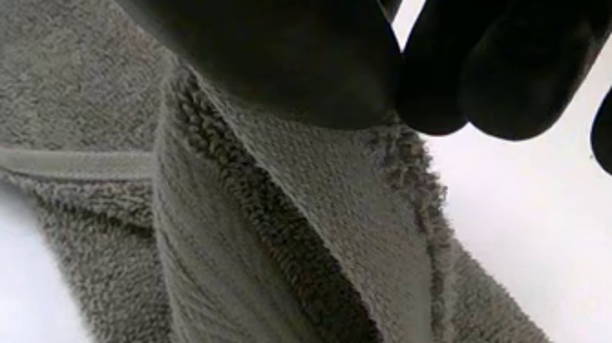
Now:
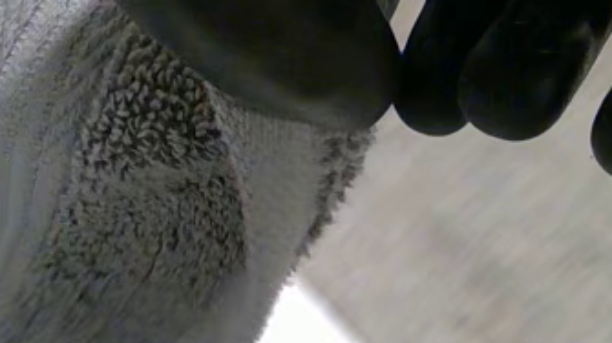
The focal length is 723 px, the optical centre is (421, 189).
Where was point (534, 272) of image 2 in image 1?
out of view
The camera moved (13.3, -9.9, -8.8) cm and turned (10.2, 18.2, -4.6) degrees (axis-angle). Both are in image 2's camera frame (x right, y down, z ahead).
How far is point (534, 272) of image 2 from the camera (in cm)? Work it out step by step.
Same point in image 1: out of view, so can't triangulate
Depth ≈ 72.6 cm
